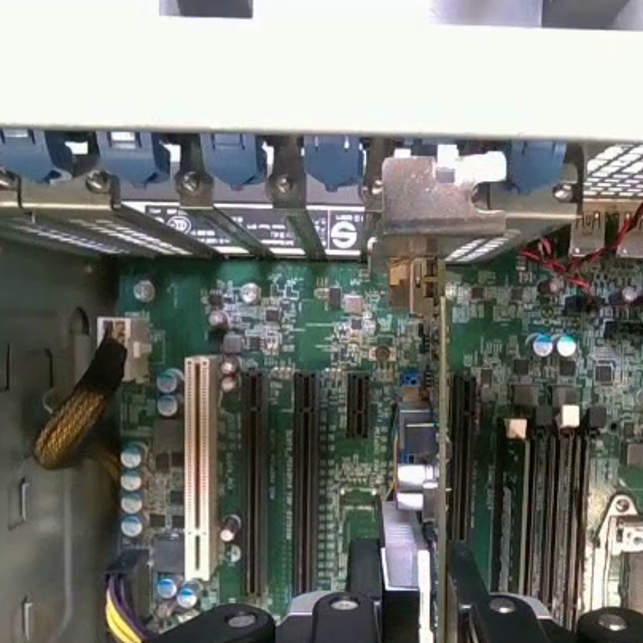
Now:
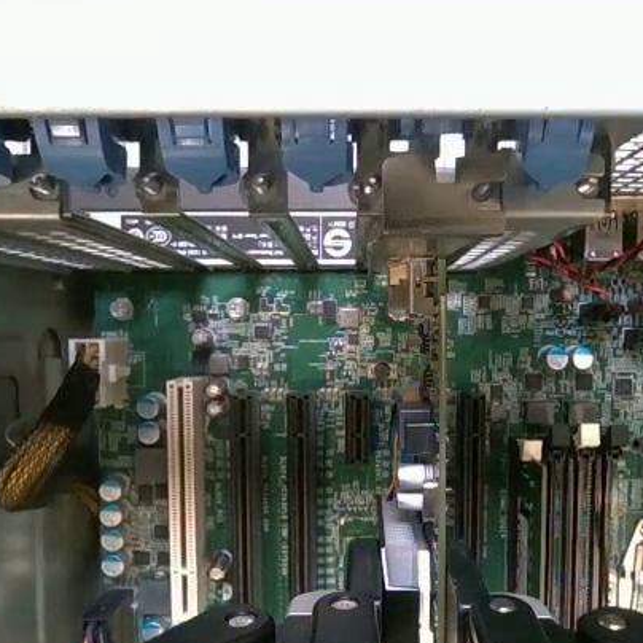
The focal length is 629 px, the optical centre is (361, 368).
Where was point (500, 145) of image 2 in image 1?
[488, 154]
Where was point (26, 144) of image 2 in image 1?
[84, 144]
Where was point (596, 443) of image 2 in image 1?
[575, 423]
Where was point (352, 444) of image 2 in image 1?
[353, 420]
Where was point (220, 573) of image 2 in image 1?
[230, 535]
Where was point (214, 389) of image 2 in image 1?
[228, 366]
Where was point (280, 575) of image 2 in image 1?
[285, 539]
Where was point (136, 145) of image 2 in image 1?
[177, 147]
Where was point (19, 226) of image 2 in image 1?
[72, 215]
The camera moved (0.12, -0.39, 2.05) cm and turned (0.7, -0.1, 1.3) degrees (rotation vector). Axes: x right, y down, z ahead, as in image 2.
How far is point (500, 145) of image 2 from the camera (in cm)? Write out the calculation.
In image 1: (488, 154)
Lens distortion: small
Corrected for the turn = (488, 154) rotated by (-0.7, 0.1, -1.3) degrees = (484, 160)
Shift in x = 484 − 500 = -16 px
Pixels from centre = 484 − 361 = 123 px
Depth = (focal length × move right − pixels from centre × move ahead) ÷ shift = (629 × 0.12 − 123 × 2.05) ÷ (-16) = (75.48 − 252.15) ÷ (-16) = -176.67 ÷ (-16) = 11.0 cm
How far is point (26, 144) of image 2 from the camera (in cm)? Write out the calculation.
In image 1: (84, 144)
Lens distortion: small
Corrected for the turn = (84, 144) rotated by (-0.7, 0.1, -1.3) degrees = (82, 159)
Shift in x = 82 − 26 = 56 px
Pixels from centre = 82 − 361 = -279 px
Depth = (focal length × move right − pixels from centre × move ahead) ÷ shift = (629 × 0.12 − (-279) × 2.05) ÷ 56 = (75.48 − (-571.95)) ÷ 56 = 647.43 ÷ 56 = 11.6 cm
